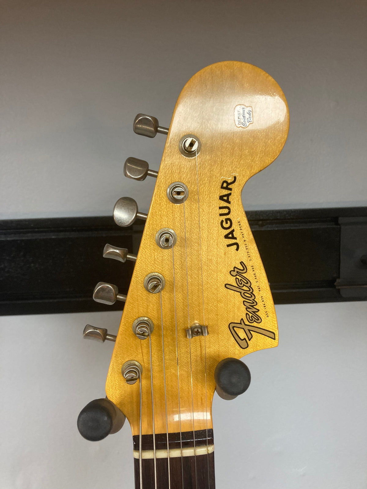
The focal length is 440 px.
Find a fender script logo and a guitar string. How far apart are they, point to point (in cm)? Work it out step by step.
Fender script logo: at (249, 307), depth ≈ 23.1 cm
Guitar string: at (176, 354), depth ≈ 23.4 cm
Gap across the image ≈ 4.6 cm
Depth gap = 23.4 − 23.1 = 0.3 cm
Straight-line distance = √(gap across the image² + depth gap²) = √(4.6² + 0.3²) = 4.6 cm
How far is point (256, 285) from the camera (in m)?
0.229
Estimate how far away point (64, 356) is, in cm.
32.3
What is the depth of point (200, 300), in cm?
23.0
